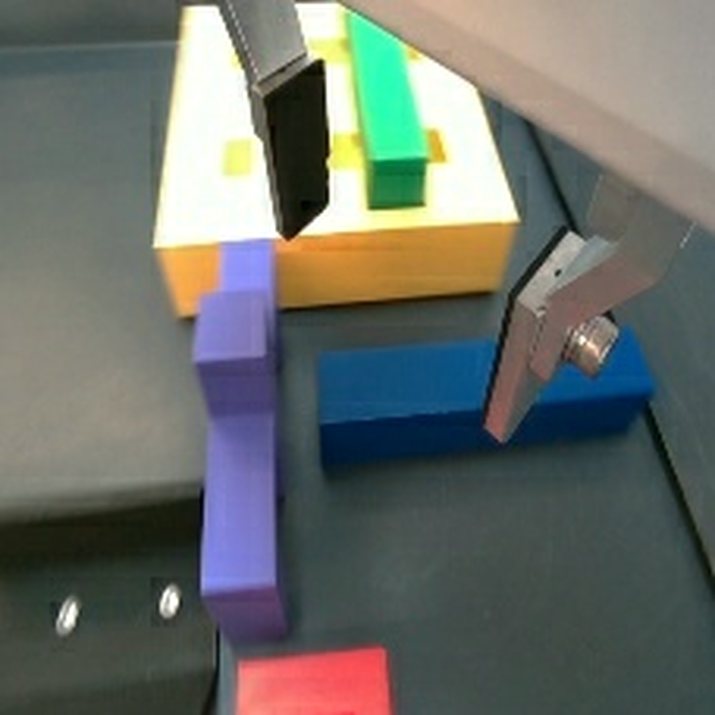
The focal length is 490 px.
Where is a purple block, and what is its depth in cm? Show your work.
Location: (239, 591)
Edge pixels: (205, 529), (274, 526)
Apparent span = √((274 − 205)² + (529 − 526)²) = 69 px
Physical span ≈ 2.9 cm
Distance from the camera = focal length × physical span ÷ apparent span = 490 × 2.9 ÷ 69 = 20.6 cm
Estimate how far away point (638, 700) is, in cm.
24.8
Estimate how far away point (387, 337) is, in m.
0.343
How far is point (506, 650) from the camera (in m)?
0.256
